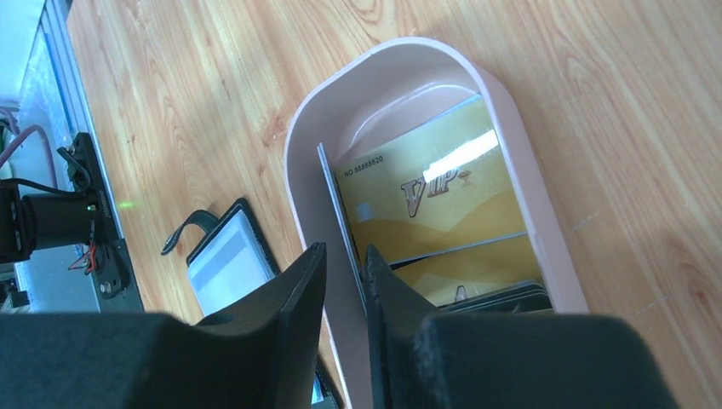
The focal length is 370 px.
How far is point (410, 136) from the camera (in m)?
0.161
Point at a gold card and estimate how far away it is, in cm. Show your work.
Position in the image: (429, 199)
Edges: (408, 132), (444, 251)
Size in the image = sqrt((444 - 408)^2 + (251 - 132)^2) = 124 px
Physical size ≈ 5.4 cm
Depth = focal length * physical size / size in the image = 370 * 5.4 / 124 = 16.1 cm
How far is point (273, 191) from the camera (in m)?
0.248
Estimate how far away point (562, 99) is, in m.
0.140
